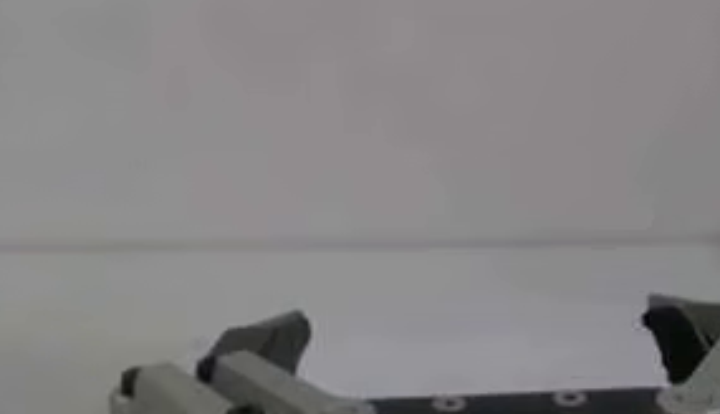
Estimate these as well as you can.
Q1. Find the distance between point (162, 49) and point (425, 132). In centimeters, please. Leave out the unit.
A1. 19.3

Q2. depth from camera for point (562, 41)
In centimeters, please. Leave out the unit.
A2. 55.0

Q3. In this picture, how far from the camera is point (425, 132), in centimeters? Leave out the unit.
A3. 58.6

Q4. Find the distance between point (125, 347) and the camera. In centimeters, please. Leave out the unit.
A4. 48.5

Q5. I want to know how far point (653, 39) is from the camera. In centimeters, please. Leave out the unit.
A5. 54.1

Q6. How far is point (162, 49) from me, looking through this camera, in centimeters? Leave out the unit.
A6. 59.1

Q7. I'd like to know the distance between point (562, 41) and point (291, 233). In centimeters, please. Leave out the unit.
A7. 24.0

